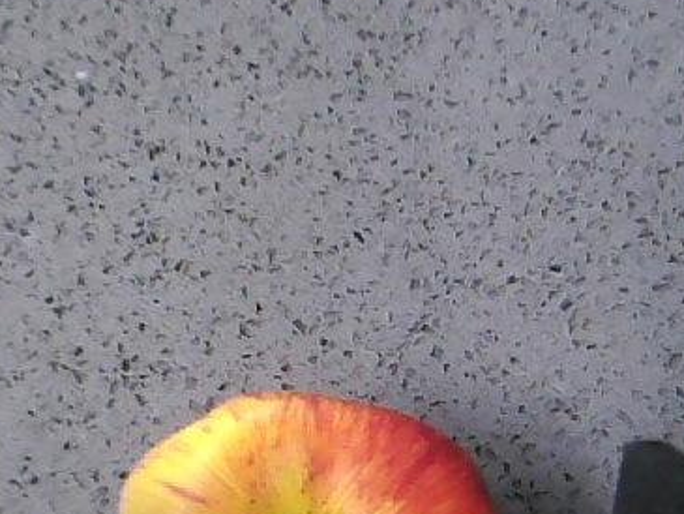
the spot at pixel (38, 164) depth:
8.7 in
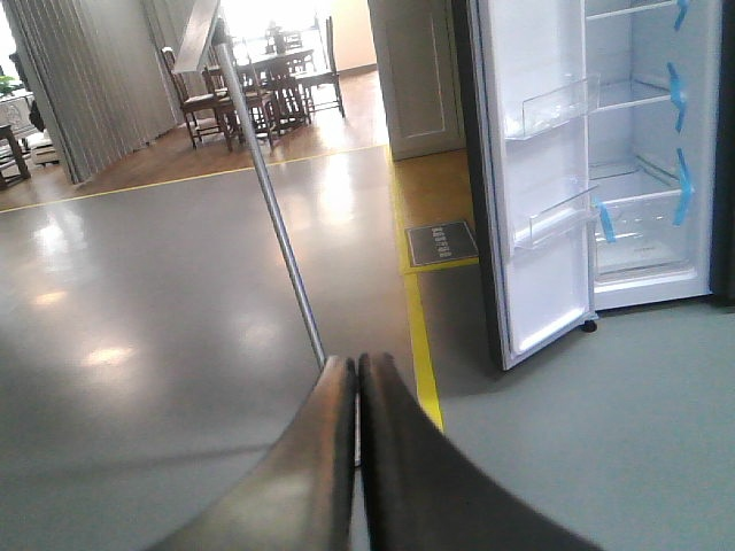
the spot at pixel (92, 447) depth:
64.4 in
